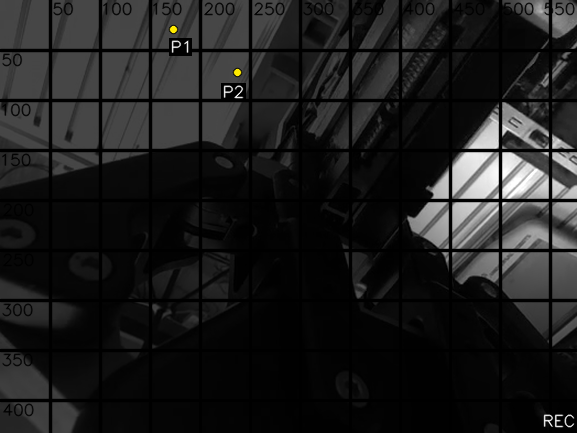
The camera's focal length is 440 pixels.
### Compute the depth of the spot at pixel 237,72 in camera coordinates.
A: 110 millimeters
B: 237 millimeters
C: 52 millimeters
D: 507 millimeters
D

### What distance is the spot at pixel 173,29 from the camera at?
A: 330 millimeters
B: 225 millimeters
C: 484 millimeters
C

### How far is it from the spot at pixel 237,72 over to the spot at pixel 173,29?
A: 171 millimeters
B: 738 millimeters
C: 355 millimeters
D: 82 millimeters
D

